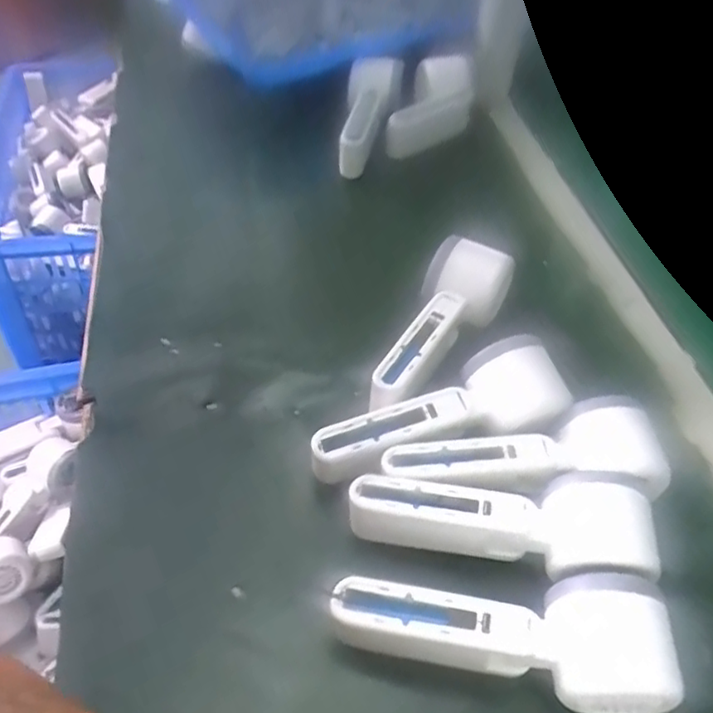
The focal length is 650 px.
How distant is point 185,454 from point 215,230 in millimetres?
247

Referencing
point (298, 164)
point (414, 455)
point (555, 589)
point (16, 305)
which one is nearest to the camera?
point (555, 589)

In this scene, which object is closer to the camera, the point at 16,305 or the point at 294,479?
the point at 294,479

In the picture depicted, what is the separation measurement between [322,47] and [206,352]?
1.290 ft

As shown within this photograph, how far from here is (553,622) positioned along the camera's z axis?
32.6cm

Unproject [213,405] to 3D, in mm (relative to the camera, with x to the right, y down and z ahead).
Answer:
(-96, 33, 440)

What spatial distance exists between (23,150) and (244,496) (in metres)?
0.852

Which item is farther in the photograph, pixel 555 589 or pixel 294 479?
pixel 294 479

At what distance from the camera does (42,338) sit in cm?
106.9

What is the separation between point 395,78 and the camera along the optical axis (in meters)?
0.649

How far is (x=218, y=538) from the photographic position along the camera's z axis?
15.26 inches

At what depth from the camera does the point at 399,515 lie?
35.7 cm

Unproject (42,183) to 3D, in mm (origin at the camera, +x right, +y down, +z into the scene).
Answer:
(-521, -287, 1086)

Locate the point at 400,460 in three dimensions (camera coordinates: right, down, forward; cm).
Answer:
(2.5, 6.1, 38.2)

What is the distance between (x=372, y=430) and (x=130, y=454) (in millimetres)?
152

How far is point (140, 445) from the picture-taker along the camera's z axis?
0.411m

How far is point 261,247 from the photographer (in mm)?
607

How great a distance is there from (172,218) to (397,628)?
1.272 feet

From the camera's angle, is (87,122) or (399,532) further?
(87,122)

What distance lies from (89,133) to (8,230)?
0.200 m

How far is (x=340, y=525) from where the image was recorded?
39.5 cm

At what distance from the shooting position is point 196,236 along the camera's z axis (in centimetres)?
57.4

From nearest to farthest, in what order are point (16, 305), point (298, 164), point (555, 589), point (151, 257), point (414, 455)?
point (555, 589), point (414, 455), point (151, 257), point (298, 164), point (16, 305)
